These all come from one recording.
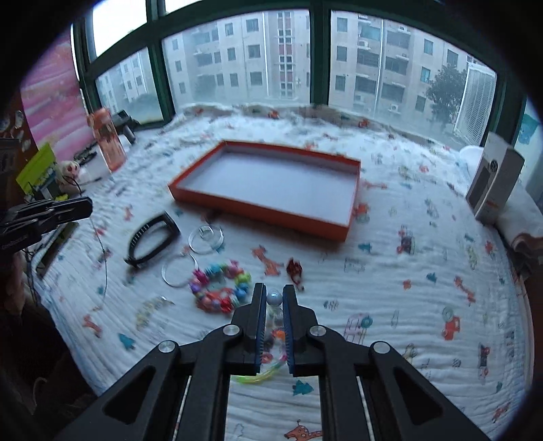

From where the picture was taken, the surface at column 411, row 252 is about 9.6 inches away.
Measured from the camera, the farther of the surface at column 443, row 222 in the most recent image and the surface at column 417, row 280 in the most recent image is the surface at column 443, row 222 in the most recent image.
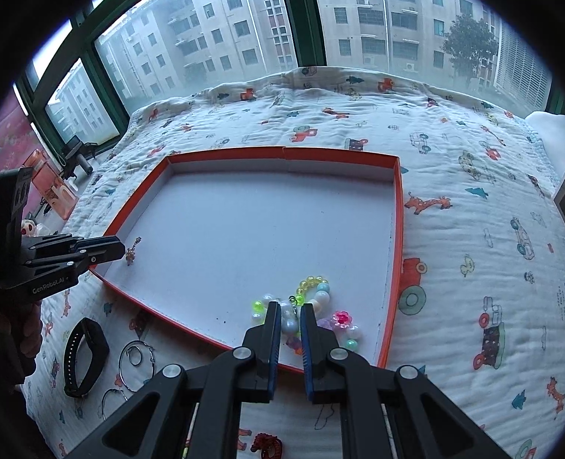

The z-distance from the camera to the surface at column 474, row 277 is 5.1 inches.
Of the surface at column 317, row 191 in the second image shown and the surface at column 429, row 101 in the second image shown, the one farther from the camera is the surface at column 429, row 101 in the second image shown.
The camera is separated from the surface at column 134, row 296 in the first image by 8.6 inches.
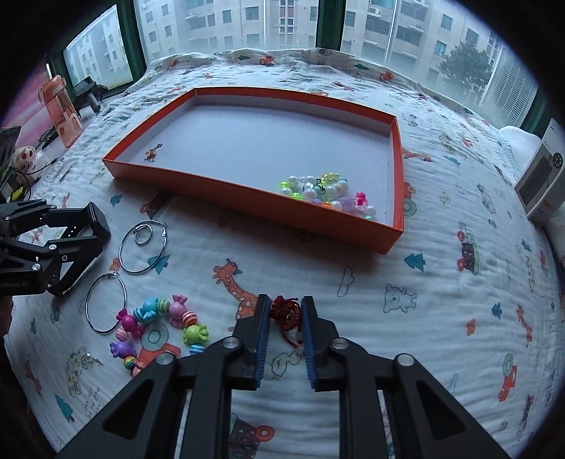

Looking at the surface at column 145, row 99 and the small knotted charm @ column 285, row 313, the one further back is the surface at column 145, row 99.
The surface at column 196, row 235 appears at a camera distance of 6.1 inches.
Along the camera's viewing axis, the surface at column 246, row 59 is 14.7 inches out.
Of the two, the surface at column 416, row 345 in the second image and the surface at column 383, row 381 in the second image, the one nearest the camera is the surface at column 383, row 381 in the second image.
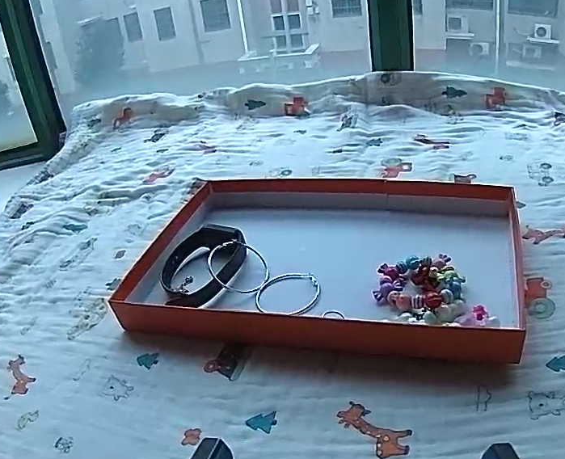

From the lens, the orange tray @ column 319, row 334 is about 12.3 inches away.
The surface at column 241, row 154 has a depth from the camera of 24.1 inches.
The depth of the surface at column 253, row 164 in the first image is 15.8 inches.
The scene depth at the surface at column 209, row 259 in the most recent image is 17.1 inches.
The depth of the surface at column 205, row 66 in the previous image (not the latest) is 15.0 inches.
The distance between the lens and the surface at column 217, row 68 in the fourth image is 29.4 inches.
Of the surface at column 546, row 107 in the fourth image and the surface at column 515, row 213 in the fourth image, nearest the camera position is the surface at column 515, row 213 in the fourth image.
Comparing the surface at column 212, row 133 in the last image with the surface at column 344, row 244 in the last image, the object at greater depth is the surface at column 212, row 133 in the last image.
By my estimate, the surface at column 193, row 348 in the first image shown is 2.8 inches from the camera.
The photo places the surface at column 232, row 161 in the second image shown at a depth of 10.3 inches.
